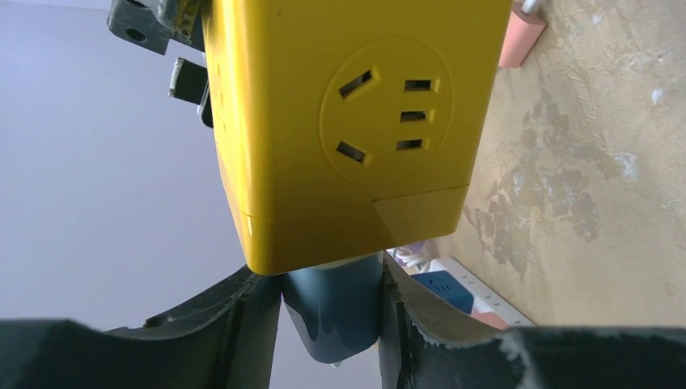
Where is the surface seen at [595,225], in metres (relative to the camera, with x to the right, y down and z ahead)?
(0.192, 0.022, 0.267)

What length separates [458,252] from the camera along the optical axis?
0.44 m

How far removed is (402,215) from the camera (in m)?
0.09

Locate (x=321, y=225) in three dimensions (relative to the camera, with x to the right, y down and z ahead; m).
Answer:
(-0.006, 0.007, 0.081)

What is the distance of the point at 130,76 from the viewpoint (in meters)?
0.73

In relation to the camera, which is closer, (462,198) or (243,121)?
(243,121)

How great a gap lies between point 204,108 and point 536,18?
285 millimetres

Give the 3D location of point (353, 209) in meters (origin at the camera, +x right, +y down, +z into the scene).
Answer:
(0.001, 0.003, 0.083)

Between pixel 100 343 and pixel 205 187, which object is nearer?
pixel 100 343

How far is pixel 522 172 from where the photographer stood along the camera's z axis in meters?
0.33

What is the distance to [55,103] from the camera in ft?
2.18

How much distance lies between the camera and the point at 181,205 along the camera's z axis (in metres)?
0.68

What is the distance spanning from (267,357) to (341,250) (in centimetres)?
5.4

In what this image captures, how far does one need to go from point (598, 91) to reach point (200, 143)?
0.69 meters

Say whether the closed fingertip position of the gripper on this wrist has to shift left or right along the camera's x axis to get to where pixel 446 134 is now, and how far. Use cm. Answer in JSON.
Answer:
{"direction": "right", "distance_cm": 3.1}

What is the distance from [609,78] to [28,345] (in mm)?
325

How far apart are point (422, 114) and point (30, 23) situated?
3.206 feet

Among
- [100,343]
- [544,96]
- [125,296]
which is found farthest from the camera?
[125,296]

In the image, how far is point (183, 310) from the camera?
80 mm

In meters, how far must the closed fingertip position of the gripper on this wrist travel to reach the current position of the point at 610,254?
0.23

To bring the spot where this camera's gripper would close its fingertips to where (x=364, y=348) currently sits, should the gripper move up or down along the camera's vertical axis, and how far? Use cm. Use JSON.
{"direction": "down", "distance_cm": 3.0}

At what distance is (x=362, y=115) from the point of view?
0.07 m

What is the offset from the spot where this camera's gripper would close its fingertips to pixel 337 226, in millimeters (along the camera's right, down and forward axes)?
(5, -17, -65)

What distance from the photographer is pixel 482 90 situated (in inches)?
3.16

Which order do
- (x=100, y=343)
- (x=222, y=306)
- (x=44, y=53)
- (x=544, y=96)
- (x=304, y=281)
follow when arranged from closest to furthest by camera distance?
(x=100, y=343), (x=222, y=306), (x=304, y=281), (x=544, y=96), (x=44, y=53)

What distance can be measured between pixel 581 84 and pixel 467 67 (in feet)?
0.84
